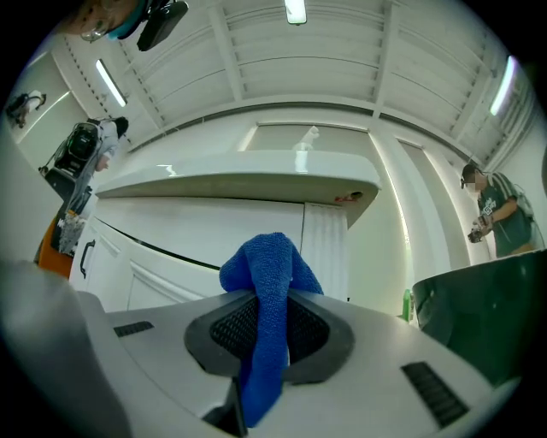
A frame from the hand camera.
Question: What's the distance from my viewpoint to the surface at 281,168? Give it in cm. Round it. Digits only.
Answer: 13

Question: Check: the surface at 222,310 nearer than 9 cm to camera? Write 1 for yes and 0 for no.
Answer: 1

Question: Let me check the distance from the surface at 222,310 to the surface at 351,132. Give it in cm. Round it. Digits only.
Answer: 207

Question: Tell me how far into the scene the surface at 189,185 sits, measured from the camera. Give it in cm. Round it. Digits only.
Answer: 16

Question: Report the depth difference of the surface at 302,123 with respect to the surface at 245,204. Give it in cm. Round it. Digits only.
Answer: 132

